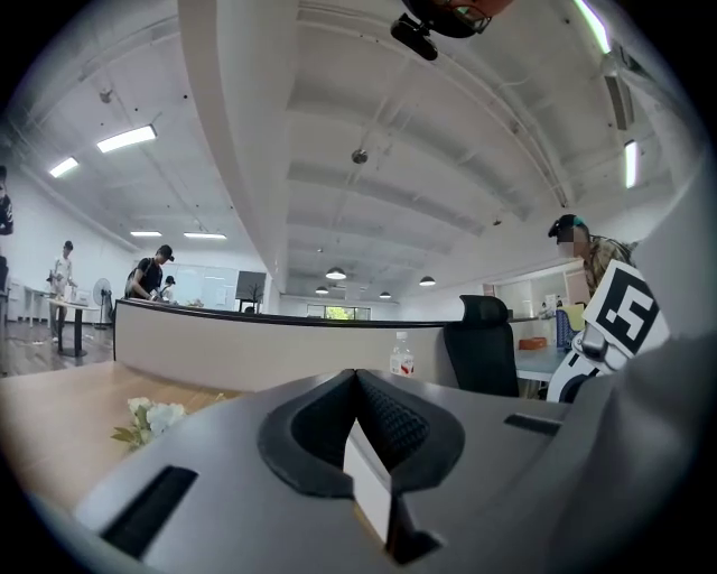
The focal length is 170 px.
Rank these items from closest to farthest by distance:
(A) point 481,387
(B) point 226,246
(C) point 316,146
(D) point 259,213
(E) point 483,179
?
(A) point 481,387
(D) point 259,213
(C) point 316,146
(E) point 483,179
(B) point 226,246

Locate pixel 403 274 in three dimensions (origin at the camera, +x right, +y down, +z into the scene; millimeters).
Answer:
(1942, -538, 6460)

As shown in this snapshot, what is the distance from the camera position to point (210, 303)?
391.7 centimetres

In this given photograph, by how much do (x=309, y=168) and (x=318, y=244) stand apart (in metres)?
2.553

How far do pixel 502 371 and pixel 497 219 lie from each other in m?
4.657

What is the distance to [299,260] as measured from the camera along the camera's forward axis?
5.626 metres

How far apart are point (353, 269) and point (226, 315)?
5847 millimetres

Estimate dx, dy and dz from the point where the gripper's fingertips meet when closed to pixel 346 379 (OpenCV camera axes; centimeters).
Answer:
(-1.3, 0.2, -1.5)

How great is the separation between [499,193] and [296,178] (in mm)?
4234

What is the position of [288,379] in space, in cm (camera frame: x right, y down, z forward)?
(-22.6, 31.6, 52.1)

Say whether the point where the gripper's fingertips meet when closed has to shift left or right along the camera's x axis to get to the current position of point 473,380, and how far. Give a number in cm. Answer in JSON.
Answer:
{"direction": "right", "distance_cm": 53.3}

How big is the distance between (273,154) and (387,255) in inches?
174.14

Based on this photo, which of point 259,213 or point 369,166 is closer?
point 259,213

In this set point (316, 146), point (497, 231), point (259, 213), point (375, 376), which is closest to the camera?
point (375, 376)

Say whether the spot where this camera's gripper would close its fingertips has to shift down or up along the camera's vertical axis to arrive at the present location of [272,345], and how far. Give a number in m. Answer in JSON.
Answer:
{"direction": "down", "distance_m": 0.143}

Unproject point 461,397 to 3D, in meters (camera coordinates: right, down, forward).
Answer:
(0.048, 0.049, 0.061)

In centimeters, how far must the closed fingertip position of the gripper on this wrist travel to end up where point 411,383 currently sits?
3.6

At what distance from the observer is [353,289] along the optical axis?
20.738 feet

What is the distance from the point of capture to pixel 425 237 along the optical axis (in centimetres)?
468.4

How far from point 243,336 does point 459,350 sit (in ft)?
2.882

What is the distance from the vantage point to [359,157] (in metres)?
1.679

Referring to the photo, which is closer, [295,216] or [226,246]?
[295,216]

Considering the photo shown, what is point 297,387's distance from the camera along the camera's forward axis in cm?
7.8

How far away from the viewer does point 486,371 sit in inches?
25.40

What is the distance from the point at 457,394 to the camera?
2.52 inches

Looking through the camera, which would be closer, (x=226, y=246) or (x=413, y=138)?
(x=413, y=138)

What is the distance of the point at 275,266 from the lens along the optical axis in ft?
13.278
